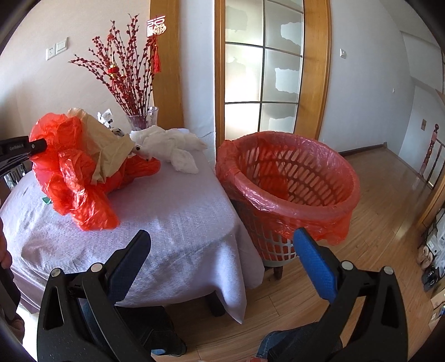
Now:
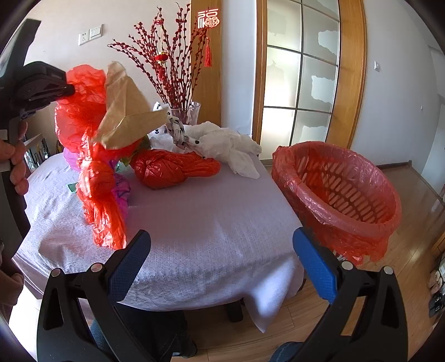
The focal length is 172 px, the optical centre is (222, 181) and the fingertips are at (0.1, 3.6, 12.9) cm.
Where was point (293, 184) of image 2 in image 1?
[231, 175]
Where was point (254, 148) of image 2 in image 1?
[198, 145]
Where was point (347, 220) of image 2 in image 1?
[287, 205]
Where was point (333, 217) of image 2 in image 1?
[270, 203]
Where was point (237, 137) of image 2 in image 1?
[179, 137]
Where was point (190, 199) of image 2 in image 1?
[136, 197]
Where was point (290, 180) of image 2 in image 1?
[229, 171]
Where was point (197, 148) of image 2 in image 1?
[140, 151]
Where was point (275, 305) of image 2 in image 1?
[236, 294]
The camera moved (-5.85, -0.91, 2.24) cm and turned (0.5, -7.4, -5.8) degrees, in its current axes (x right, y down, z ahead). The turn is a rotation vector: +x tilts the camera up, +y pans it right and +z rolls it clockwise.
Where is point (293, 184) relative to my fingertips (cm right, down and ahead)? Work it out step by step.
In image 1: (231, 175)
Lens distortion: too large to triangulate
Estimated depth ≈ 24.8 cm
Right of the camera ≈ 11.0 cm
Down from the camera ≈ 0.5 cm
Offset = (right, down, depth) - fingertips = (11.0, 0.5, 24.8) - (0.1, 3.6, 12.9) = (10.9, -3.1, 11.9) cm
Would the fingertips close on that exact spot? no
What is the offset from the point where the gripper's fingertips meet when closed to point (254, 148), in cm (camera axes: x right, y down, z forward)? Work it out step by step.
In image 1: (198, 145)
Lens distortion: small
Corrected for the turn = (198, 145) rotated by (-0.5, 7.4, 5.8) degrees = (224, 146)
Shift in x = 224 - 254 = -30 px
Pixels from centre = 224 - 222 = 2 px
Depth = (focal length · move right - pixels from centre · move ahead) / shift = (172 · (-5.85) - 2 · 2.24) / (-30) = (-1006.2 - 4.48) / (-30) = -1010.68 / (-30) = 33.7 cm
Right of the camera ≈ 6.4 cm
Down from the camera ≈ -6.6 cm
Offset = (right, down, depth) - fingertips = (6.4, -6.6, 33.7) - (0.1, 3.6, 12.9) = (6.3, -10.2, 20.8) cm
Would the fingertips close on that exact spot? no
